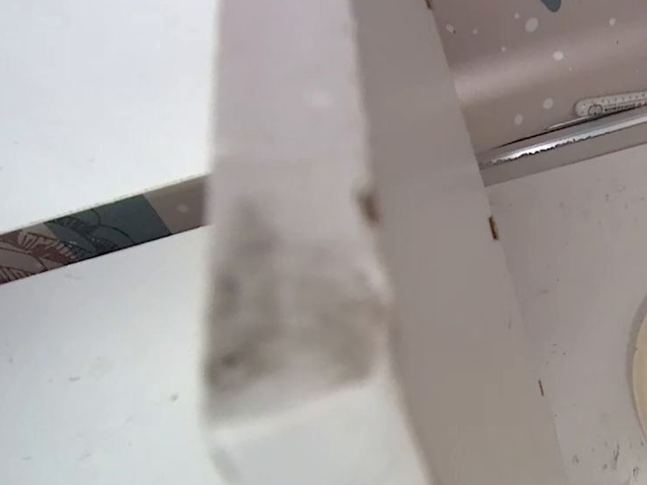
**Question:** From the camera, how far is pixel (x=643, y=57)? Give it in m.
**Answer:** 0.481 m

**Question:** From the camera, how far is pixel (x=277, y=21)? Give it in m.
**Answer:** 0.072 m

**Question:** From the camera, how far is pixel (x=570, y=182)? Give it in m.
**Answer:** 0.464 m

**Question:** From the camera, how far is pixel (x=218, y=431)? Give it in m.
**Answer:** 0.050 m

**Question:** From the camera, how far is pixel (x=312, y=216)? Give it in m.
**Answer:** 0.057 m

